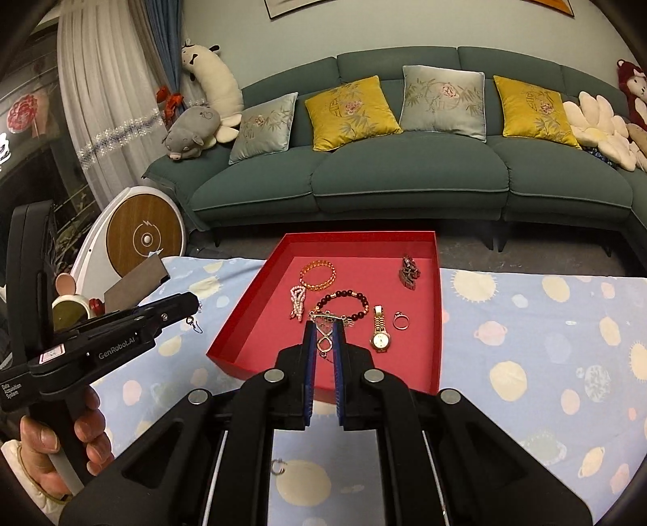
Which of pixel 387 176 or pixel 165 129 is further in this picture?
pixel 165 129

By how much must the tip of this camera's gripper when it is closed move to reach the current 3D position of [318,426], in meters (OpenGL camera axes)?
(-0.006, -0.123, -0.075)

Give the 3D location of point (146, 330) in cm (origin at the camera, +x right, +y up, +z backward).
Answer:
(-9.5, -3.7, -10.5)

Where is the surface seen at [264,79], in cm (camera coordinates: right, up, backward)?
(-39.3, 121.1, -128.7)

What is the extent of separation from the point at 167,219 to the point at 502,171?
56.88 inches

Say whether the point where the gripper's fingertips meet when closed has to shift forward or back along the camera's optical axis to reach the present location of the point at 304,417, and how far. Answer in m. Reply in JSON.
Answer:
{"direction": "back", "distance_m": 0.068}

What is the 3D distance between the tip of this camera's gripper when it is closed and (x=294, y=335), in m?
0.18

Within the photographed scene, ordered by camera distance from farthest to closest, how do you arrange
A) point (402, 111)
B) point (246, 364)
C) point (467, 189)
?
point (402, 111)
point (467, 189)
point (246, 364)

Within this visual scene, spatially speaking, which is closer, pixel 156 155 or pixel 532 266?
pixel 532 266

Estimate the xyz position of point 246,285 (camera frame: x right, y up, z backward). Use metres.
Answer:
(-0.129, -0.038, -0.405)

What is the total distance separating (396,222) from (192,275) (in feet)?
3.10

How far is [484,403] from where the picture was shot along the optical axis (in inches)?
6.82

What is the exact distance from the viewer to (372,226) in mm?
1185

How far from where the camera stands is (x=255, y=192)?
3.170ft

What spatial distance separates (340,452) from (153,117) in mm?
1854

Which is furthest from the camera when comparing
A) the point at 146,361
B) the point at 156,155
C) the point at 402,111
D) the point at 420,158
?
the point at 156,155

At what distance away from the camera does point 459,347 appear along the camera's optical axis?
23.0cm

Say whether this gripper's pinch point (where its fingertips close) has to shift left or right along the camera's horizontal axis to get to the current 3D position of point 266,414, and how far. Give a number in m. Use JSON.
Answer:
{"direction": "left", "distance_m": 0.016}

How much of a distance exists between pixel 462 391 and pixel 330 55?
1.66 meters

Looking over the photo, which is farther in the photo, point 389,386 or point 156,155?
point 156,155

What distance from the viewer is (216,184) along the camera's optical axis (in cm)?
108.9

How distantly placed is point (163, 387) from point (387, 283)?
0.35 meters

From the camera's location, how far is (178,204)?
1190mm

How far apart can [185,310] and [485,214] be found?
903mm

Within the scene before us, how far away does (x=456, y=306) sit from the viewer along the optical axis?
0.896 ft

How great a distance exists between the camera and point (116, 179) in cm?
102.9

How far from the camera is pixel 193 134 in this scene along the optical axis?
104.6 centimetres
